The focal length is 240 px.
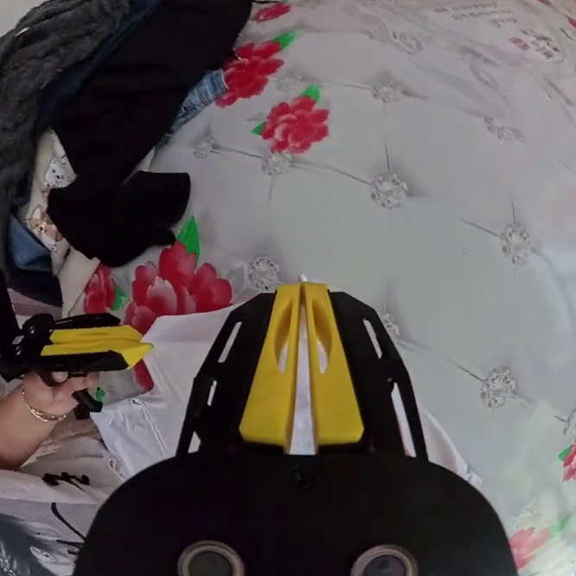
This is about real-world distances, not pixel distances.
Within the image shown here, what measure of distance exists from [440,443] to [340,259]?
18.5 centimetres

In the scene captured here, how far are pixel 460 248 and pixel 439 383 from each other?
0.112 meters

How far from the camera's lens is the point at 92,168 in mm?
229

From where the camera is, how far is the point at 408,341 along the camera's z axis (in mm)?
179

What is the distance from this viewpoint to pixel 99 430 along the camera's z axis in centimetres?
31.6

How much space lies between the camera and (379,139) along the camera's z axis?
19.5 centimetres

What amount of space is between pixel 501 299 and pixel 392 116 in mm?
195

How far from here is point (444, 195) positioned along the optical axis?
17.3 cm

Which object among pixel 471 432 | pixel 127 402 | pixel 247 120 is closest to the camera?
pixel 471 432

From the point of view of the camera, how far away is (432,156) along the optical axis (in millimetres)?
177

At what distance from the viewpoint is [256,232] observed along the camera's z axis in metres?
0.236

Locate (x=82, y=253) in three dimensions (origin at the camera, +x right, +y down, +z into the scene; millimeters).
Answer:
(-322, -56, 299)

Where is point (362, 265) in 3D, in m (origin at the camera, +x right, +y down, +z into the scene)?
(0.062, -0.019, 0.197)

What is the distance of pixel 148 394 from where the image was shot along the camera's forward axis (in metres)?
0.277

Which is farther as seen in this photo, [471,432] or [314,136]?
[314,136]

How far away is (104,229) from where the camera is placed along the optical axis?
264mm

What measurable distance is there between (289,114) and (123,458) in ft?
1.850

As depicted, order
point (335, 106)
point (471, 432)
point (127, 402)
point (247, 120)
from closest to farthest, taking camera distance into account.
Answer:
point (471, 432) → point (335, 106) → point (247, 120) → point (127, 402)

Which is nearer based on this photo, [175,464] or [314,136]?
[175,464]

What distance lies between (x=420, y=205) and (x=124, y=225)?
0.330 metres

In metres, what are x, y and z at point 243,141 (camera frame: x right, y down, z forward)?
(-0.053, -0.171, 0.252)

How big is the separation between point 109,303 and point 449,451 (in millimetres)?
480

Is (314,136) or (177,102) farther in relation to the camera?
(177,102)
